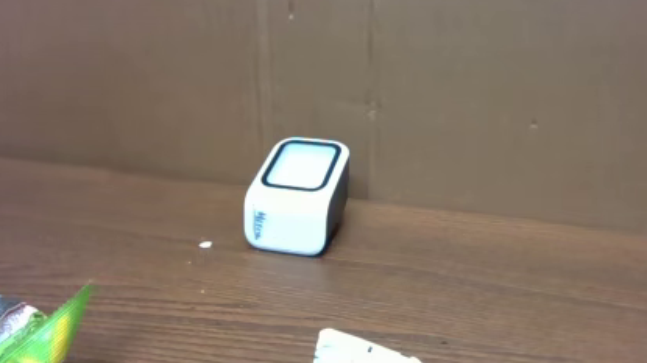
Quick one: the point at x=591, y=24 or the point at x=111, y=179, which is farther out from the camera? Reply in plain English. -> The point at x=111, y=179 lies farther out.
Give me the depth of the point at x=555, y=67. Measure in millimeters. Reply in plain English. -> Its depth is about 532 millimeters.
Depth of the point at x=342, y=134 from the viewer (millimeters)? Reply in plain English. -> I'd say 648 millimeters.
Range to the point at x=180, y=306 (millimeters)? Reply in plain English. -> Depth: 449 millimeters.
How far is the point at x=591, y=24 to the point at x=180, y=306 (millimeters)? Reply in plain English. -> Looks like 490 millimeters.
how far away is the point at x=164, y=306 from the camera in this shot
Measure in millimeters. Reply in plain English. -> Around 450 millimeters.
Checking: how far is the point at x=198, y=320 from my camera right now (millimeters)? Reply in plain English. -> I'd estimate 428 millimeters.
